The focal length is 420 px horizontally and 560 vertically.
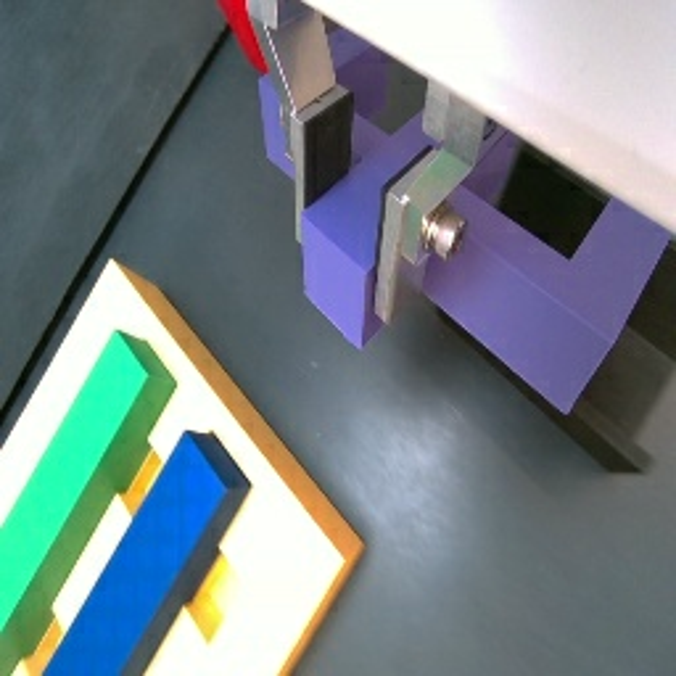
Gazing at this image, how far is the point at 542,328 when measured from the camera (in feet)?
0.474

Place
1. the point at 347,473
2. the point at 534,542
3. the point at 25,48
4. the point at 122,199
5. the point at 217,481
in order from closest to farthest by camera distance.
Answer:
the point at 217,481 < the point at 534,542 < the point at 347,473 < the point at 25,48 < the point at 122,199

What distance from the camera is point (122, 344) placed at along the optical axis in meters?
0.250

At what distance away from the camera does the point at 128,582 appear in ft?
0.727

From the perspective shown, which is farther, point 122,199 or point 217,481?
point 122,199

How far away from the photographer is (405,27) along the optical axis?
73 millimetres

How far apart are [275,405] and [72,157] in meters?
0.242

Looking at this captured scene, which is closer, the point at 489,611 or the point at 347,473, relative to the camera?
the point at 489,611

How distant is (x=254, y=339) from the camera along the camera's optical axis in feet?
1.038

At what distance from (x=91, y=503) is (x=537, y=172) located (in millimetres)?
306

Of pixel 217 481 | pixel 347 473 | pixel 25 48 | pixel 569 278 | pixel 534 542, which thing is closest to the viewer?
pixel 569 278

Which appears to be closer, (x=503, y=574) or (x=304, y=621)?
(x=304, y=621)

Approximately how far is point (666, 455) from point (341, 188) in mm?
213

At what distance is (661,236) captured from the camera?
154 mm

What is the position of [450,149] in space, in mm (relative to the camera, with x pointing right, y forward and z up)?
(35, 119, 41)

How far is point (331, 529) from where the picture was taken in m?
0.236

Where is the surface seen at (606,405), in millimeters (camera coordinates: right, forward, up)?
(157, 233, -28)

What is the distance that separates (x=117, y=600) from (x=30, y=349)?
23.9cm

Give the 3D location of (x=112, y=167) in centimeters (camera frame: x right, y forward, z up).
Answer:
(-19.3, 36.3, 11.5)

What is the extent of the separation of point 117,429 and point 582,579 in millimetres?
272

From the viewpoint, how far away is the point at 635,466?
190 mm

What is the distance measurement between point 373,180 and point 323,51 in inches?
1.66

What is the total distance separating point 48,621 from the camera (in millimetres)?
272
